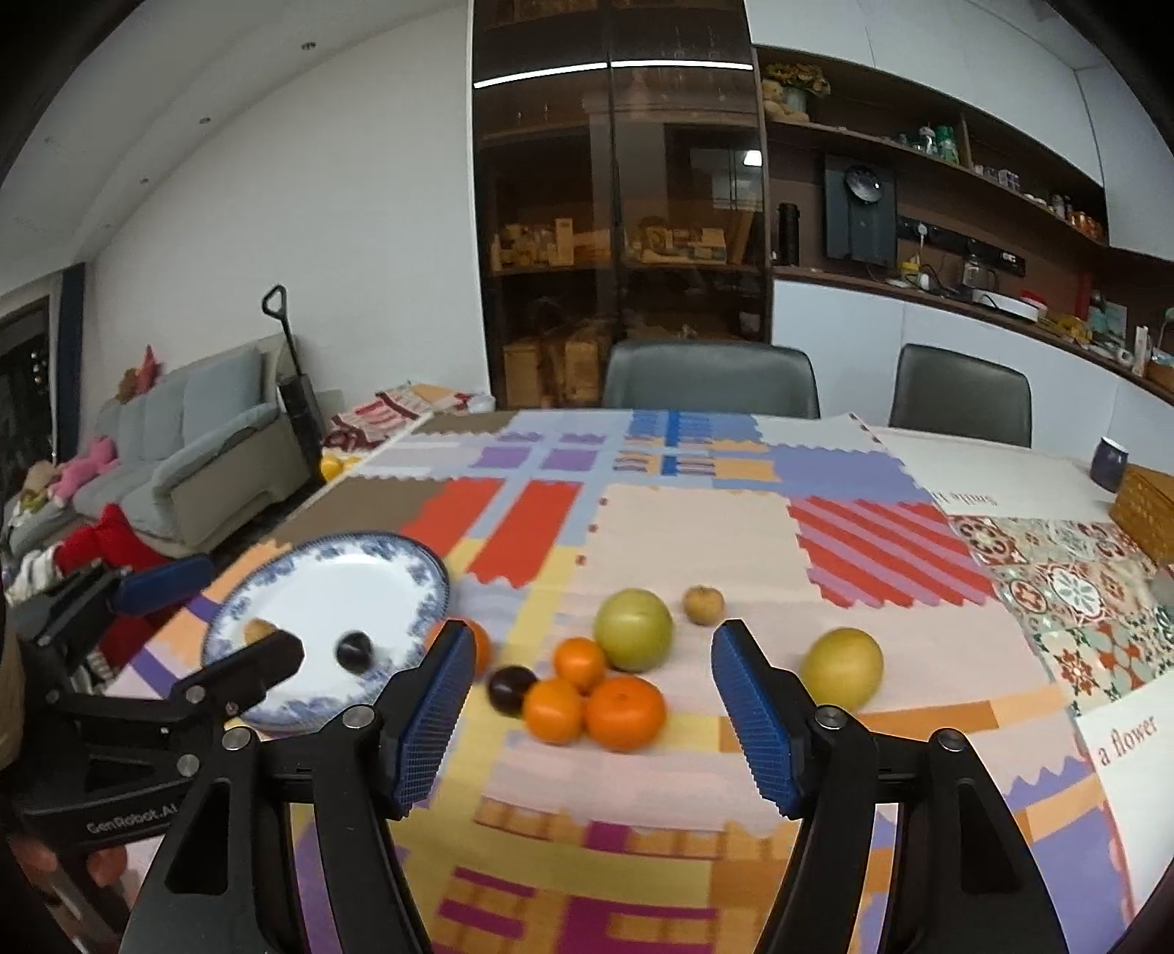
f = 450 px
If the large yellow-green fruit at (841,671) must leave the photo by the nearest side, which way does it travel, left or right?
right

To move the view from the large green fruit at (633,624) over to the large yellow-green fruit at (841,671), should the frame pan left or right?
right

